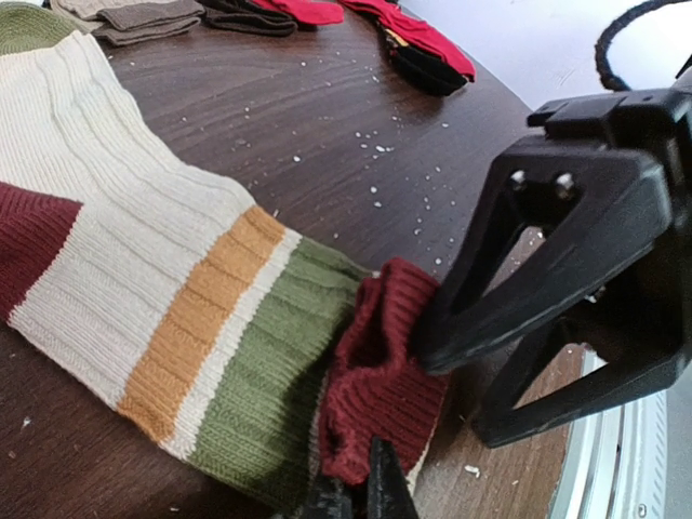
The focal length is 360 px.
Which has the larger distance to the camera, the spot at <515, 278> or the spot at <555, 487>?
the spot at <555, 487>
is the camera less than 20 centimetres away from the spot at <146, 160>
yes
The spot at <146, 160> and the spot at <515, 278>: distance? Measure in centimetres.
13.0 centimetres
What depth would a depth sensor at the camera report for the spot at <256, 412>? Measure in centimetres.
8.7 centimetres
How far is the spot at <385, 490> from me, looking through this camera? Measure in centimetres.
6.6 centimetres
